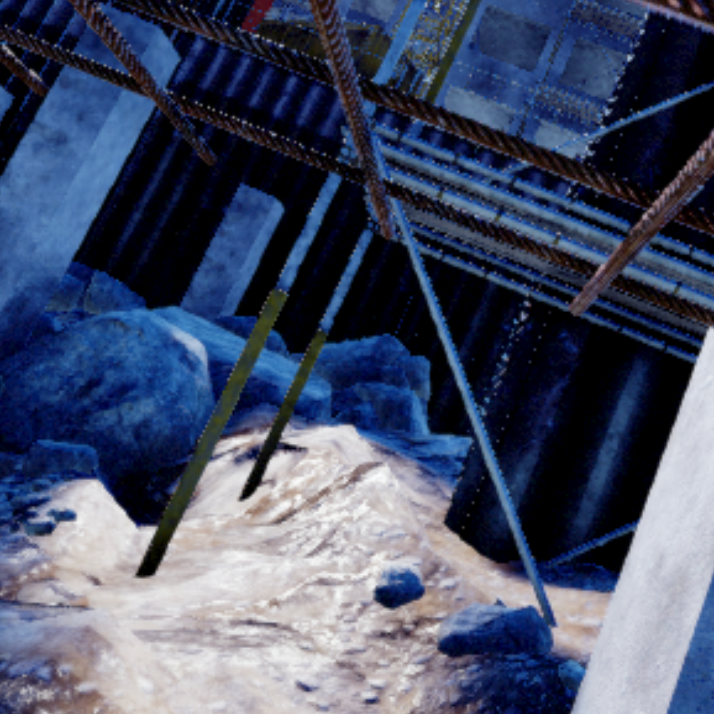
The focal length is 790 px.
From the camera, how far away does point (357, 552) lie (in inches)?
169

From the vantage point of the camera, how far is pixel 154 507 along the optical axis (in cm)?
614

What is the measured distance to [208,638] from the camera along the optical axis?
345cm

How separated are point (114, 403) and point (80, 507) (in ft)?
7.00

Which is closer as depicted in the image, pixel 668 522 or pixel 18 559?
pixel 668 522

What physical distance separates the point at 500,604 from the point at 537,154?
3.06m

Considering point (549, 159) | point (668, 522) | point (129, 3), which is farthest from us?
point (668, 522)

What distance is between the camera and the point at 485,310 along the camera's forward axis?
13.9m

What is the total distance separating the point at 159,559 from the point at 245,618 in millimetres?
804

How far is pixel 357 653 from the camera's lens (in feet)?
11.4

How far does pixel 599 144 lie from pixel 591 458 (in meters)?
2.57

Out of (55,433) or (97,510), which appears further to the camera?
(55,433)

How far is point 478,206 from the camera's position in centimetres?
432

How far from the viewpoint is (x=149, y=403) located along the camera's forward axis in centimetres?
672

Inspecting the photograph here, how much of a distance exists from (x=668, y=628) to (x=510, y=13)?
3364cm

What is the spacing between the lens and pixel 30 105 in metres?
15.4

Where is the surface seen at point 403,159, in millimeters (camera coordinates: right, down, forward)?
(280, -1143, 4413)

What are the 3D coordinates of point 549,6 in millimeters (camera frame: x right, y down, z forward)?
(8032, -14597, 30784)

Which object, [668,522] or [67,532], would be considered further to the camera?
[67,532]

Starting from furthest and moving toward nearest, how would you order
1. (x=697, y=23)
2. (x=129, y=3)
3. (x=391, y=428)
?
(x=391, y=428), (x=129, y=3), (x=697, y=23)

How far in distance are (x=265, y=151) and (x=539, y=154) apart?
14.3 metres

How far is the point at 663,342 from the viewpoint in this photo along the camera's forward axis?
5594 millimetres

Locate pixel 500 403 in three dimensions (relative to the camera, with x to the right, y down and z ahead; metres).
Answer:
(1.12, 0.34, 6.07)
